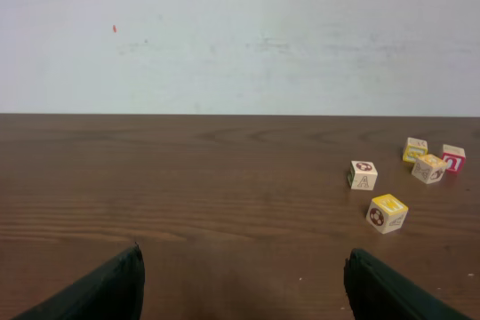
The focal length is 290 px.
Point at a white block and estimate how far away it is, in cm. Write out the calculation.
Pixel: (364, 174)
Opposite edges: (361, 189), (364, 162)
Span in pixels = sqrt((364 - 361)^2 + (189 - 162)^2) = 27 px
Physical span: about 3.9 cm
Depth = focal length * physical span / span in pixels = 290 * 3.9 / 27 = 41.9 cm
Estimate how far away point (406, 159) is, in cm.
47.4
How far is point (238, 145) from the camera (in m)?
0.504
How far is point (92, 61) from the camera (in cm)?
55.0
